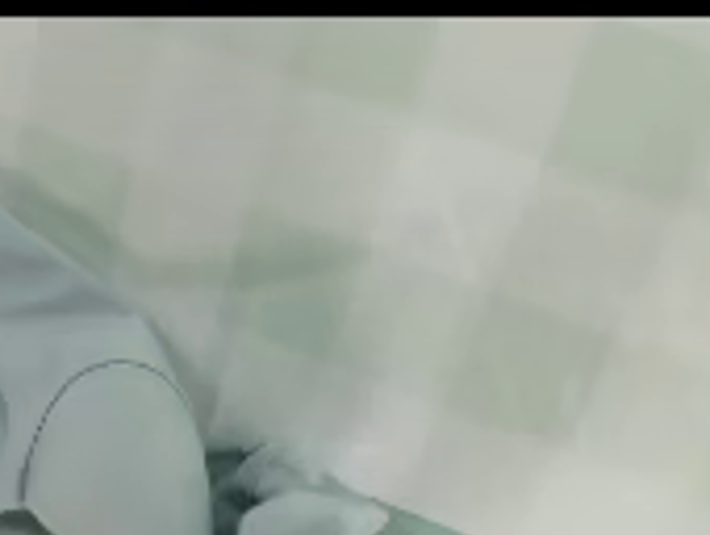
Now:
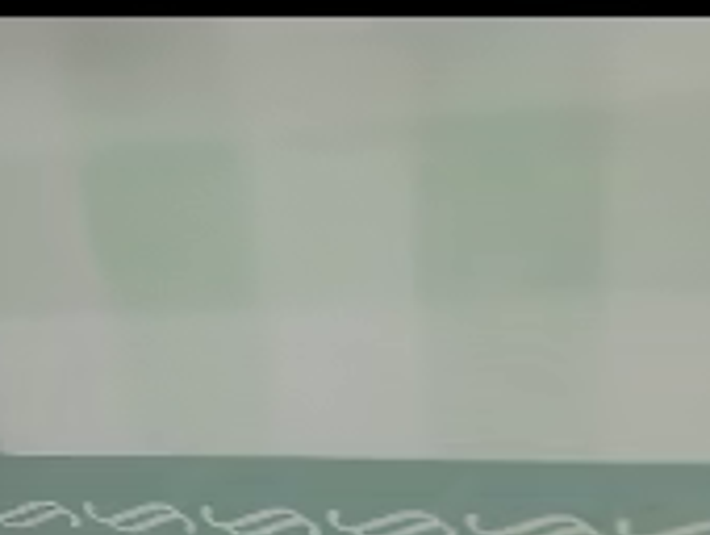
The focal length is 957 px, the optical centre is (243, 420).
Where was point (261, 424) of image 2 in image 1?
out of view
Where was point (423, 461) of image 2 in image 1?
out of view
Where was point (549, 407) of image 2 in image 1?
out of view
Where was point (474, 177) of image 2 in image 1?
out of view
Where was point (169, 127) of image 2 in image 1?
out of view
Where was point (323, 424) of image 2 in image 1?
out of view
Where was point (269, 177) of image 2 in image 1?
out of view
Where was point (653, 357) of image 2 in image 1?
out of view
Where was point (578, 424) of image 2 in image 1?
out of view
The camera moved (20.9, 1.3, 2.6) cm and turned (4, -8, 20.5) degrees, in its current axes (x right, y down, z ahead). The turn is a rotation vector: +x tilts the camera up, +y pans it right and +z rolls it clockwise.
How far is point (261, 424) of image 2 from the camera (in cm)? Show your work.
In image 1: out of view, so can't triangulate
Depth by eye ≈ 25.3 cm
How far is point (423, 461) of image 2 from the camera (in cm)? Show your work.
In image 1: out of view, so can't triangulate
Depth by eye ≈ 24.6 cm
